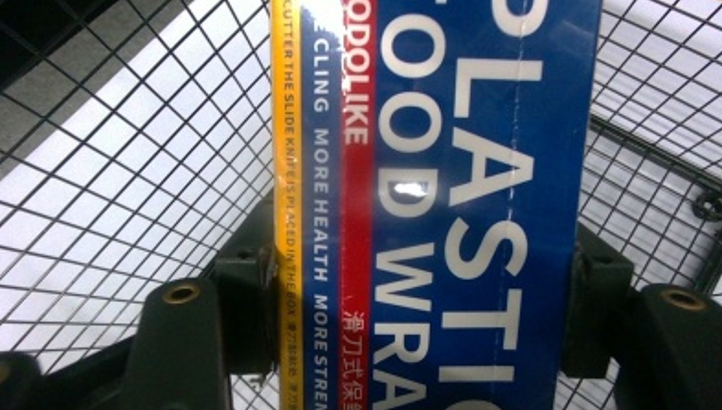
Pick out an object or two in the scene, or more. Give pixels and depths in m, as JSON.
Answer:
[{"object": "plastic wrap box", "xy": [452, 193], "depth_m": 0.059}]

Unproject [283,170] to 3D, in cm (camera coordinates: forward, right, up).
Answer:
(6.1, -1.2, 0.5)

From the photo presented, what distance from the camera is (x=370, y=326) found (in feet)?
0.209

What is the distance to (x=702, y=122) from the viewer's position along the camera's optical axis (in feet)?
0.692

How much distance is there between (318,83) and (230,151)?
191 millimetres

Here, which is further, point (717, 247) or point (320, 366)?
point (717, 247)

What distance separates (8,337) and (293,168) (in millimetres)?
252

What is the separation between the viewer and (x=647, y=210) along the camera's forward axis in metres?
0.201

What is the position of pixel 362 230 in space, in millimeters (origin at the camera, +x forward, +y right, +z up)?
(61, 0, -4)

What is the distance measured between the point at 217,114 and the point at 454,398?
223 mm

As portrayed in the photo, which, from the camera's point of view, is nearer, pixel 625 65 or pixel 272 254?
pixel 272 254

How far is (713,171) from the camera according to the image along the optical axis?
202mm

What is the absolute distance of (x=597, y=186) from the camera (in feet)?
0.678

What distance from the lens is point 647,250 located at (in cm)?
19.5

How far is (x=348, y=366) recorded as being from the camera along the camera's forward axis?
0.214 ft

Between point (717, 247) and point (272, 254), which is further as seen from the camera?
point (717, 247)

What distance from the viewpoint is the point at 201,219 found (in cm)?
21.0

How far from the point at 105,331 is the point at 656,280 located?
0.278m
